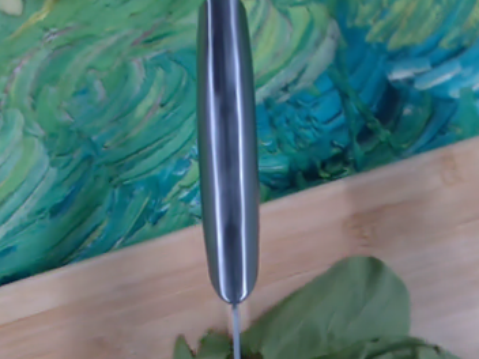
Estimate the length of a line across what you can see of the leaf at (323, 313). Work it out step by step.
Real size ≈ 3.1 cm
Endpoints: (312, 281), (336, 352)
Size in the image = √((336 - 312)² + (352 - 281)²) = 75 px
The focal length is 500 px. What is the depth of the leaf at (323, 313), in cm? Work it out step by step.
Distance = focal length · real size / size in the image = 500 · 3.1 / 75 = 20.7 cm
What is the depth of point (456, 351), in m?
0.199
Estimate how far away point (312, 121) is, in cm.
23.1
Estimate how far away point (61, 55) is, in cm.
26.4
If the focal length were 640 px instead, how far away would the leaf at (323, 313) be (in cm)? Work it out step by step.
Distance = focal length · real size / size in the image = 640 · 3.1 / 75 = 26.5 cm
